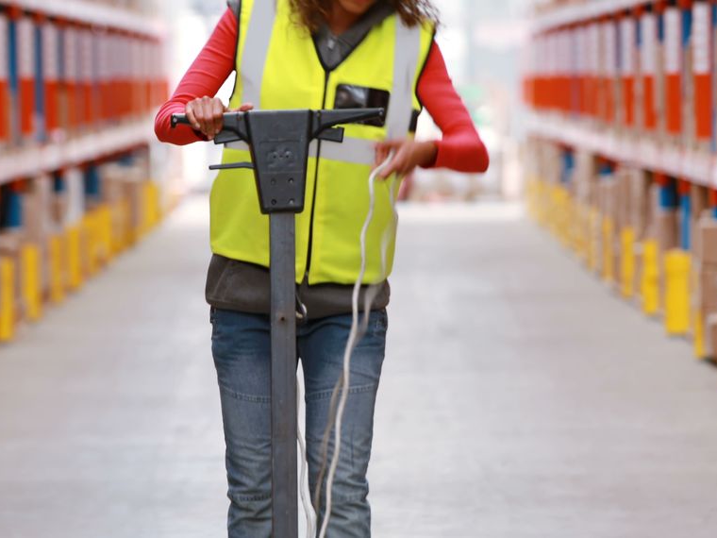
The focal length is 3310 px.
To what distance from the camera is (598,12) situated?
26419 millimetres

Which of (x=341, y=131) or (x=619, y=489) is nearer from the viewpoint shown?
(x=341, y=131)

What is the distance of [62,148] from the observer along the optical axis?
24.8m

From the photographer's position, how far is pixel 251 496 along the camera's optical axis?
663cm

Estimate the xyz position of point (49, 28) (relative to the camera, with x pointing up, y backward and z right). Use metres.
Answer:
(1.76, -24.29, -2.27)

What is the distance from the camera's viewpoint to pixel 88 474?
1220 cm

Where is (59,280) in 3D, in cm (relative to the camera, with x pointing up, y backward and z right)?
(-8, -2342, -212)

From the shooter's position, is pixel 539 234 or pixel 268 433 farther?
pixel 539 234

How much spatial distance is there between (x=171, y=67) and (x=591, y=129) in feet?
62.3

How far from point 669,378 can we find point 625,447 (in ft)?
11.3

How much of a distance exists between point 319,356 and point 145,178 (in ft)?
98.4

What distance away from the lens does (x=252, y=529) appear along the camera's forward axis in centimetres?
666

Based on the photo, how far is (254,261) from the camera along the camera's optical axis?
6501mm

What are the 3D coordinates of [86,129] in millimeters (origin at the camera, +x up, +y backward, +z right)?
(1174, -27883, -2296)

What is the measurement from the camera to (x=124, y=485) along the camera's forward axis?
11.8 m

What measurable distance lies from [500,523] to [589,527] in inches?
12.7

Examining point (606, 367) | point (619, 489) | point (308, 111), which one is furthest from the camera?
point (606, 367)

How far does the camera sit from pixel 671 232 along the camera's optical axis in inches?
795

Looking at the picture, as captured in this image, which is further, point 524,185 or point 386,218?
point 524,185

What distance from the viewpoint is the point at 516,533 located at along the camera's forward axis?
10256 mm

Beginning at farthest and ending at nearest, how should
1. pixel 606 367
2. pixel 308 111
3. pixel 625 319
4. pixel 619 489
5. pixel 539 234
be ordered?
pixel 539 234 > pixel 625 319 > pixel 606 367 > pixel 619 489 > pixel 308 111

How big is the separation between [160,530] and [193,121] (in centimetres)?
446

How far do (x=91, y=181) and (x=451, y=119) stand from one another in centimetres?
2415
